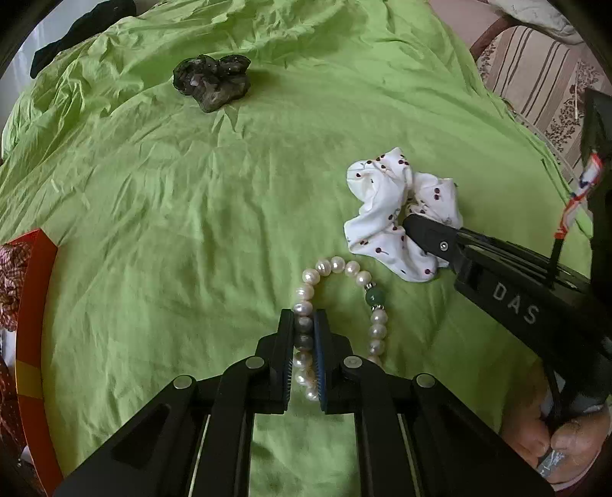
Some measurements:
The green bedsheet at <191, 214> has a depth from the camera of 14.3 cm.
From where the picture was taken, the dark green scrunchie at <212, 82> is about 19.3 cm away.
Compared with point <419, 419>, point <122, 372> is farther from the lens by 4.1 cm.
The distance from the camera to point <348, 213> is 15.7 cm.
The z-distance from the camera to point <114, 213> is 14.0 cm.
